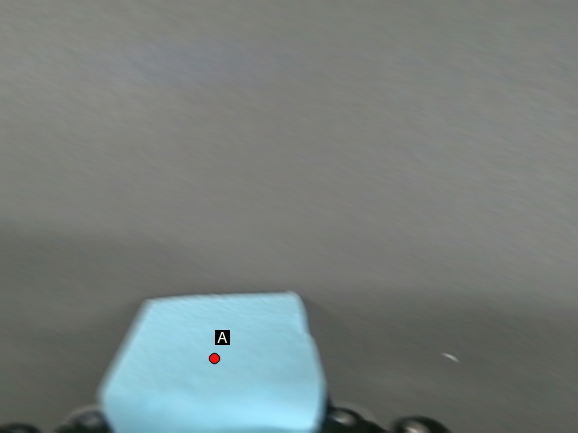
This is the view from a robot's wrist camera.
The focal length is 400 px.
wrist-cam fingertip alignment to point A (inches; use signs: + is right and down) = [-0.1, -1.2]
